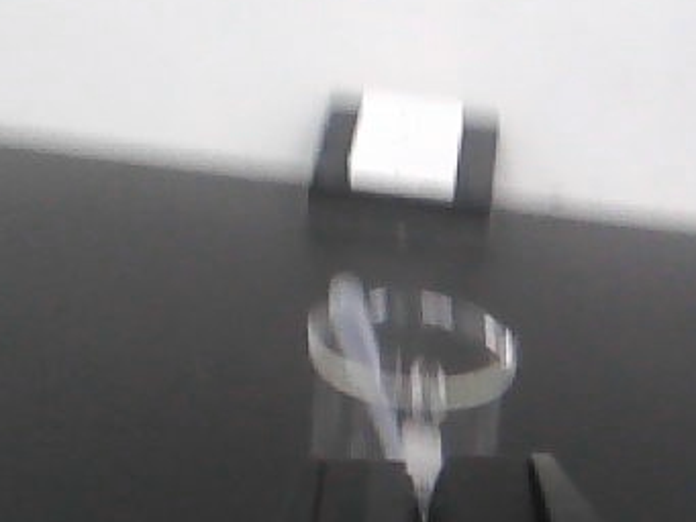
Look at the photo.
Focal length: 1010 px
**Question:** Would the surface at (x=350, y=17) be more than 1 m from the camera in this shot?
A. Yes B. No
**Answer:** B

